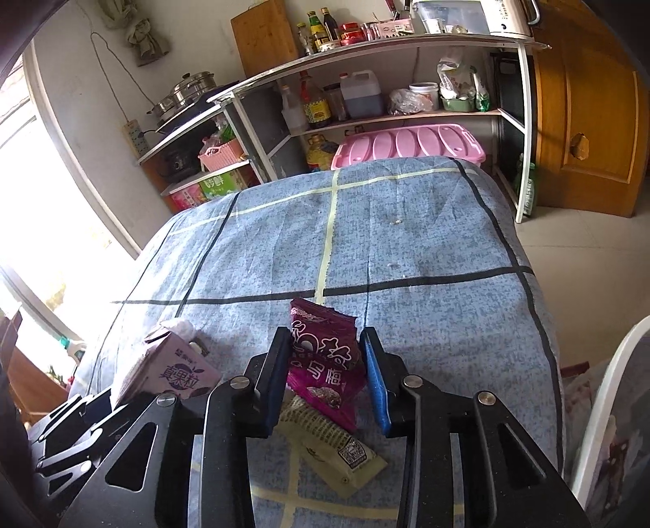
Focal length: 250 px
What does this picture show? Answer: A black gripper holds a purple snack packet over a surface covered with a blue patterned cloth, with shelves of bottles and kitchen items behind it.
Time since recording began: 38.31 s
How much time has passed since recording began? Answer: 38.31 s
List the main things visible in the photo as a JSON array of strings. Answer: ["gripper jaws", "purple snack packet", "beige packet", "pink and white package", "blue patterned cloth", "metal shelves", "bottles", "pink plastic tray", "pink basket", "metal pot", "wooden board", "wooden door", "window"]
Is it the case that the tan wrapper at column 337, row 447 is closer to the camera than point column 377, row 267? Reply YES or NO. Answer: YES.
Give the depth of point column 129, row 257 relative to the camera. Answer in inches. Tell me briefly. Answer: Looks like 42.9 inches.
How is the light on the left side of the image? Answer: Very bright and overexposed
